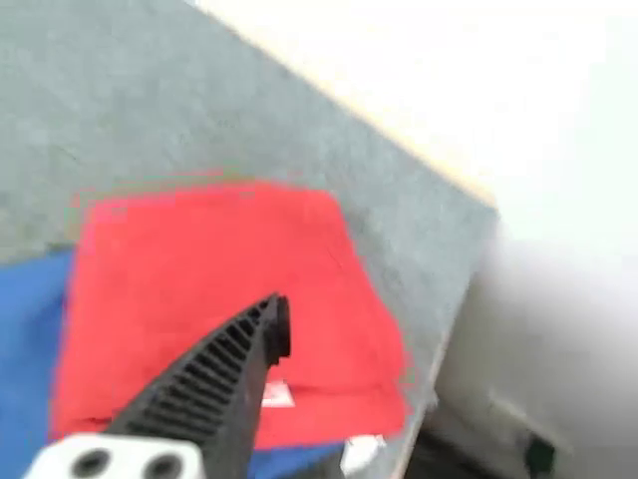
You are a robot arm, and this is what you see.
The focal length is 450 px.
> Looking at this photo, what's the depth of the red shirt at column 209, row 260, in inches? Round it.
approx. 11 in
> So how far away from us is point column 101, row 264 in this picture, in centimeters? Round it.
approx. 26 cm
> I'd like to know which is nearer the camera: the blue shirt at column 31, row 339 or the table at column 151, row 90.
the blue shirt
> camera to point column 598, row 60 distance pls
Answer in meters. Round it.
approx. 0.32 m
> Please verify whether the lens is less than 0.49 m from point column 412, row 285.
yes
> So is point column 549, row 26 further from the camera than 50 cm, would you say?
no
